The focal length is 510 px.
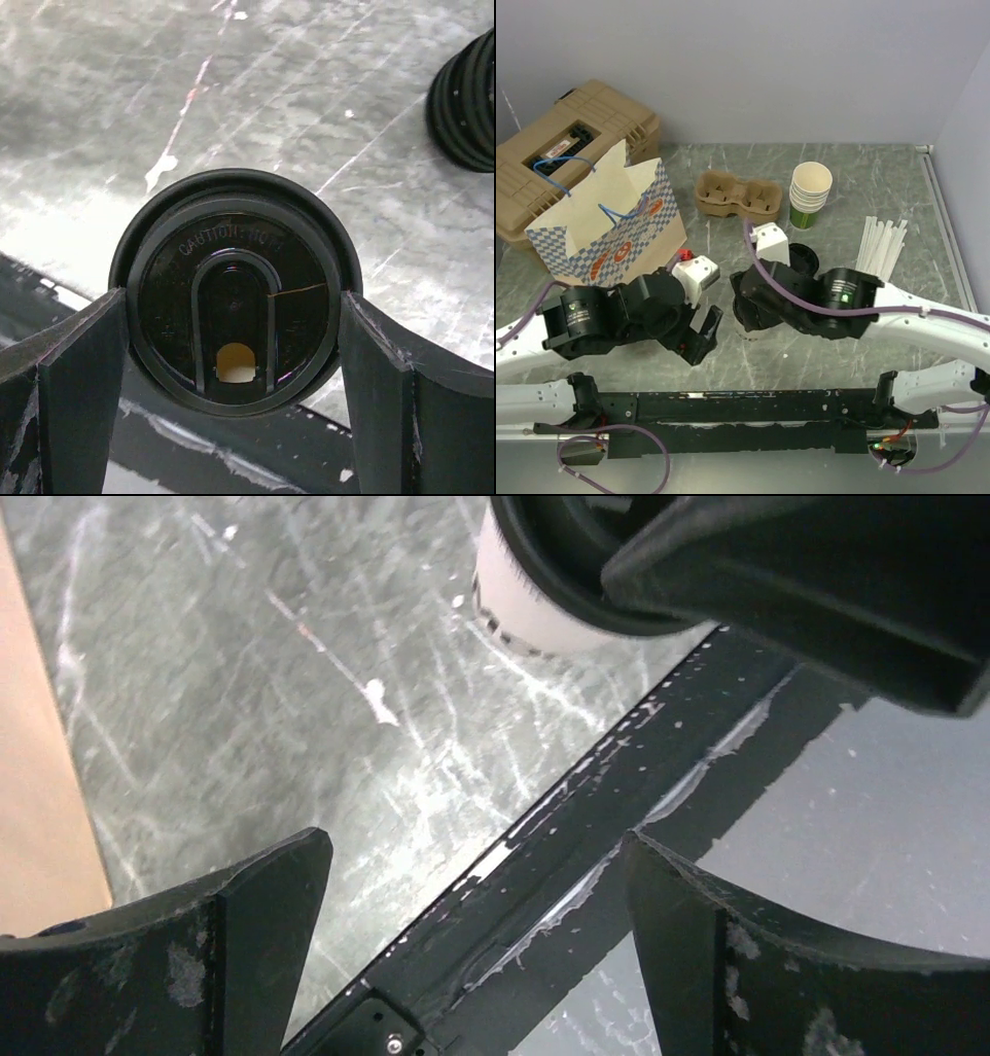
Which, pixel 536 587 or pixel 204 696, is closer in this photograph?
pixel 536 587

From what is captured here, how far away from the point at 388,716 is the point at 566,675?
123 mm

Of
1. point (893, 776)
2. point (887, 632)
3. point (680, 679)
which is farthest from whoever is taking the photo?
point (893, 776)

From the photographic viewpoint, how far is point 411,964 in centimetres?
34.8

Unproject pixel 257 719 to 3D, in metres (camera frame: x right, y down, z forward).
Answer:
(-0.149, -0.038, 0.316)

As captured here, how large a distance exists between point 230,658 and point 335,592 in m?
0.08

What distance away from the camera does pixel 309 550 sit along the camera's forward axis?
31.1 cm

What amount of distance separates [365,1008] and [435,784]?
0.528 ft

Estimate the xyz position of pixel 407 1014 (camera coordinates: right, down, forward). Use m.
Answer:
(-0.060, 0.164, 0.349)

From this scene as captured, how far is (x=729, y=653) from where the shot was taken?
362 mm

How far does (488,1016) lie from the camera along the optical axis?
358 millimetres

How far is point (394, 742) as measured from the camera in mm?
332

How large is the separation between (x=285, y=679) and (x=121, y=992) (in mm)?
279

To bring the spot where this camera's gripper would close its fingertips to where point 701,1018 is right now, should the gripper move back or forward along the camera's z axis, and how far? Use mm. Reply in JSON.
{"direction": "back", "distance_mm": 59}

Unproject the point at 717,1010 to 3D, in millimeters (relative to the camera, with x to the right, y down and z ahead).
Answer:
(38, 39, 84)

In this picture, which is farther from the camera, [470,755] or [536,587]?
[470,755]

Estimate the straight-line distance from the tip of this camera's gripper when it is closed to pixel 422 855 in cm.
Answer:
20.1

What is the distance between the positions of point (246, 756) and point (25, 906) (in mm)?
130

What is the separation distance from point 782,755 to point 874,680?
313mm

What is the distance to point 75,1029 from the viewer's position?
0.06 m

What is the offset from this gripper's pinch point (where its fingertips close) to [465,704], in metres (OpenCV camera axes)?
(-0.013, -0.067, 0.187)

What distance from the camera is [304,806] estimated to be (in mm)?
327

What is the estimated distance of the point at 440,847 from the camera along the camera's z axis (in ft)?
1.13

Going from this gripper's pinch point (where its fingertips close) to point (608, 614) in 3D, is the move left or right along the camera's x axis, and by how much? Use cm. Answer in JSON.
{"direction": "right", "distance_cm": 3.8}

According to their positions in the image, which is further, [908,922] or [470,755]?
[908,922]

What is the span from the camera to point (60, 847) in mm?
281

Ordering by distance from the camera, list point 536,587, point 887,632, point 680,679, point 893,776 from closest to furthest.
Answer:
point 887,632, point 536,587, point 680,679, point 893,776
